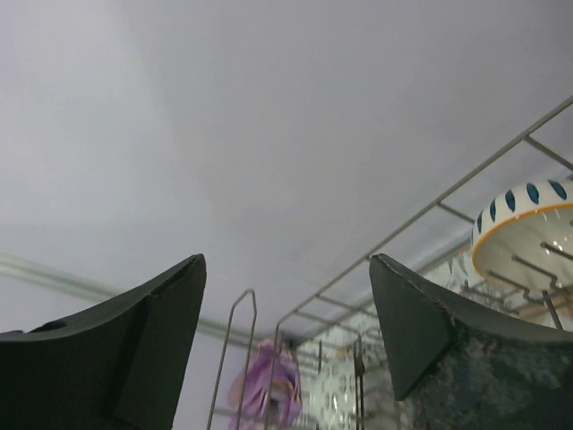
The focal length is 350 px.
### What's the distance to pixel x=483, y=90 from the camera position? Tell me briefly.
Estimated at 341 mm.

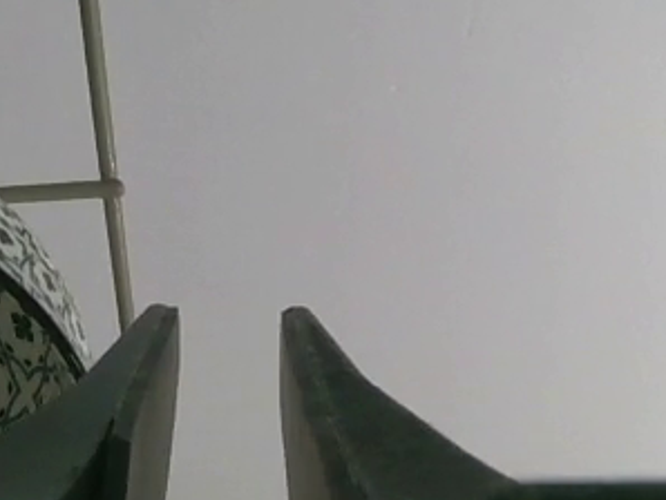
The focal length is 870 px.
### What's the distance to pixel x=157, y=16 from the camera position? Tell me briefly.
Estimated at 296 mm.

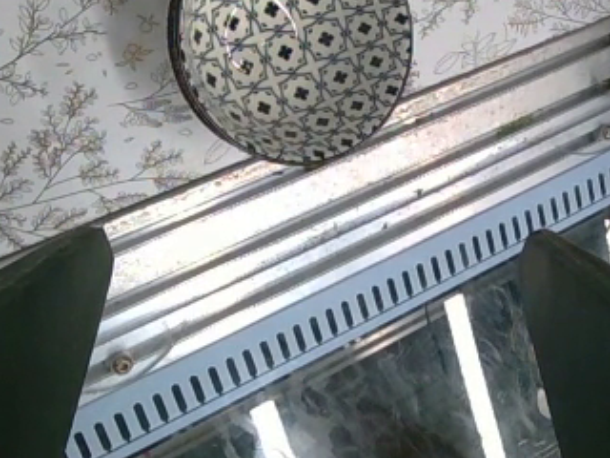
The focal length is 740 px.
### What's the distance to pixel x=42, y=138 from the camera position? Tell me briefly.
Estimated at 362 mm.

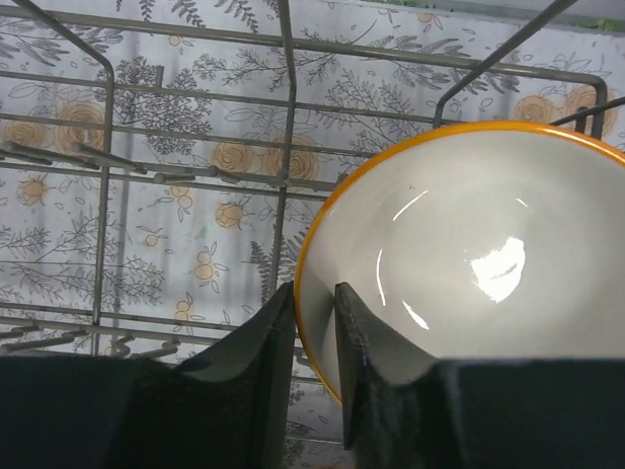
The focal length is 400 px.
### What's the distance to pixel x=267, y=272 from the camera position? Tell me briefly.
Estimated at 283 mm.

